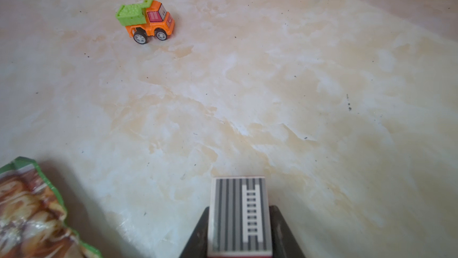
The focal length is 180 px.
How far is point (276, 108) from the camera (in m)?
0.142
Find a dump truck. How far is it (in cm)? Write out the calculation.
Location: (145, 19)
Endpoints: (128, 33), (163, 7)
Apparent span = √((163 - 128)² + (33 - 7)²) = 44 px
Physical span ≈ 4.6 cm
Distance = focal length · physical span / apparent span = 180 · 4.6 / 44 = 18.8 cm
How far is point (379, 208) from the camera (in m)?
0.103
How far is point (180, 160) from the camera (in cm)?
12.9
